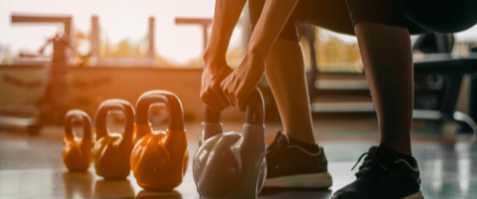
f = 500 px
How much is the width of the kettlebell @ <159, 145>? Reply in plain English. The kettlebell @ <159, 145> is approximately 0.15 m in width.
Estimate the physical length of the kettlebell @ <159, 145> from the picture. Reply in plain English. The maximum extent of the kettlebell @ <159, 145> is roughly 0.28 m.
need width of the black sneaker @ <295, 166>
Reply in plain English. To grasp the black sneaker @ <295, 166>, the gripper must open about 0.12 m.
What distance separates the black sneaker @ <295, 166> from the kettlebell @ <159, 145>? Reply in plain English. The segment joining the black sneaker @ <295, 166> and the kettlebell @ <159, 145> has a length of 0.41 m.
